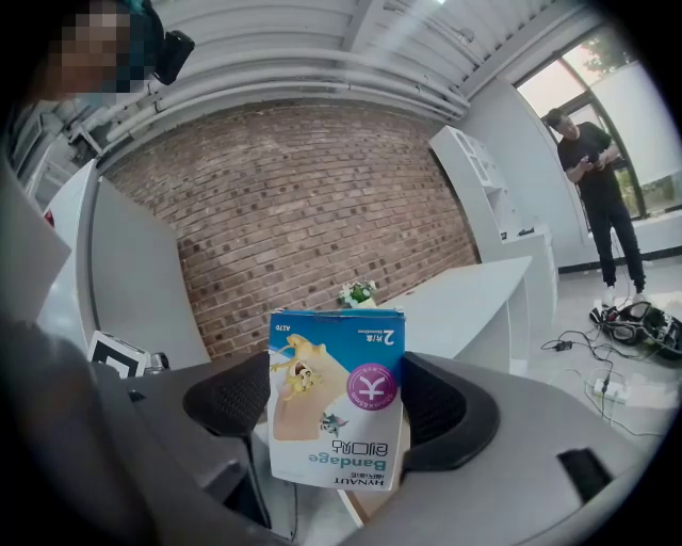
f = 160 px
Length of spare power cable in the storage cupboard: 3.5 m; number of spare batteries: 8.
How far does the point at 476,240 lie from the point of view of this shot? A rough figure will do.
Answer:
1231 mm from the camera.
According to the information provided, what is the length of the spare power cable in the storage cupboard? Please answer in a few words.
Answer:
3.5 m
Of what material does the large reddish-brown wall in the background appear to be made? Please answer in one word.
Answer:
Brick
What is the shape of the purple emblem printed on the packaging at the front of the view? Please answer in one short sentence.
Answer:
The purple emblem is round.
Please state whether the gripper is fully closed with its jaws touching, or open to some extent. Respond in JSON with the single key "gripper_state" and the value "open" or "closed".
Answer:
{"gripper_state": "open"}
